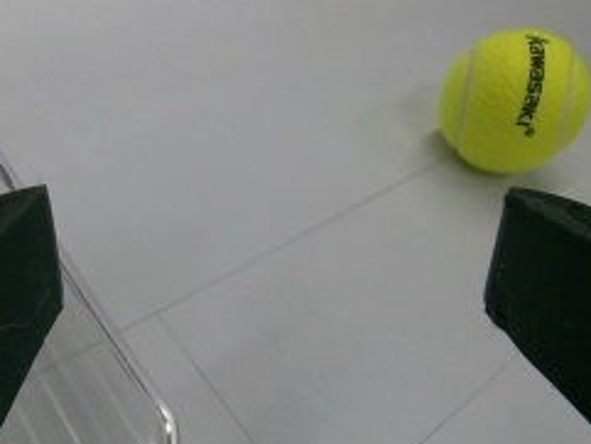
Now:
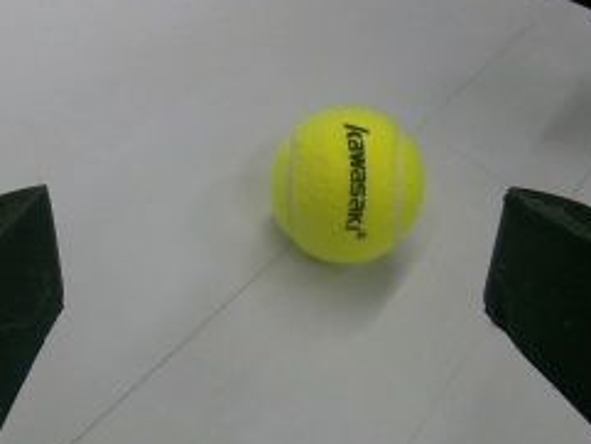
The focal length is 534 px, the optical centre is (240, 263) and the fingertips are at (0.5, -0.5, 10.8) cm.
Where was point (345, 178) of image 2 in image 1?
[524, 76]
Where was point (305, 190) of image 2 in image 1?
[483, 86]
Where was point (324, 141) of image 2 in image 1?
[507, 45]
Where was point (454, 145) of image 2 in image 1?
out of view
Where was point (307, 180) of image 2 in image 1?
[487, 78]
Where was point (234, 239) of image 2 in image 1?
[397, 144]
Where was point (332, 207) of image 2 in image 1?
[508, 100]
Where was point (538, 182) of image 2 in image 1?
out of view
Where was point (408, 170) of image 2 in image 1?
[581, 80]
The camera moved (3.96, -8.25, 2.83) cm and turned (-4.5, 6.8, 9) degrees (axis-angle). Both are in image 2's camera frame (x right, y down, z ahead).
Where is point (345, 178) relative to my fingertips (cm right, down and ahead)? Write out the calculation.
Same point in image 1: (524, 76)
Lens distortion: small
Corrected for the turn = (524, 76) rotated by (4.5, -6.8, -9) degrees = (421, 2)
Shift in y = 2 - 178 = -176 px
Pixels from centre = 2 - 263 = -261 px
Depth = (focal length * move down - pixels from centre * move ahead) / shift = (534 * (-8.25) - (-261) * 2.83) / (-176) = (-4405.5 - (-738.63)) / (-176) = -3666.87 / (-176) = 20.8 cm
Right of the camera = (x - centre x) * depth / focal length = (345 - 240) * 20.8 / 534 = 4.1 cm
Down from the camera = (y - centre y) * depth / focal length = (178 - 263) * 20.8 / 534 = -3.3 cm
Offset = (right, down, depth) - fingertips = (4.1, -3.3, 20.8) - (0.5, -0.5, 10.8) = (3.6, -2.8, 10.0) cm
Between the fingers? no
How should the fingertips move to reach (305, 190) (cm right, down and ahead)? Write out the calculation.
Same point in image 1: (483, 86)
Lens distortion: small
Corrected for the turn = (483, 86) rotated by (4.5, -6.8, -9) degrees = (384, 16)
Shift in y = 16 - 190 = -174 px
Pixels from centre = 16 - 263 = -247 px
Depth = (focal length * move down - pixels from centre * move ahead) / shift = (534 * (-8.25) - (-247) * 2.83) / (-174) = (-4405.5 - (-699.01)) / (-174) = -3706.49 / (-174) = 21.3 cm
Right of the camera = (x - centre x) * depth / focal length = (305 - 240) * 21.3 / 534 = 2.6 cm
Down from the camera = (y - centre y) * depth / focal length = (190 - 263) * 21.3 / 534 = -2.9 cm
Offset = (right, down, depth) - fingertips = (2.6, -2.9, 21.3) - (0.5, -0.5, 10.8) = (2.1, -2.4, 10.5) cm
Between the fingers? no
